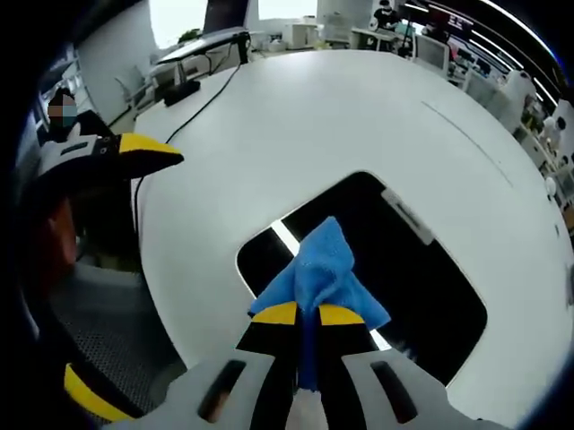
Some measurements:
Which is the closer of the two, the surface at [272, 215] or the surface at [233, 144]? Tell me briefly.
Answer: It's the surface at [272, 215].
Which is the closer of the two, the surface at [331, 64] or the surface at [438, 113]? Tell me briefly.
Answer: It's the surface at [438, 113].
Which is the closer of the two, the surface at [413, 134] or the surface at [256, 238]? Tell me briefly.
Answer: It's the surface at [256, 238].
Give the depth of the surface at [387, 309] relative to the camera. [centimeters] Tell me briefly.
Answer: 12.5cm, roughly.
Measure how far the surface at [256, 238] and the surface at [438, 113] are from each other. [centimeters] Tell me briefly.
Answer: 45.5cm or so.
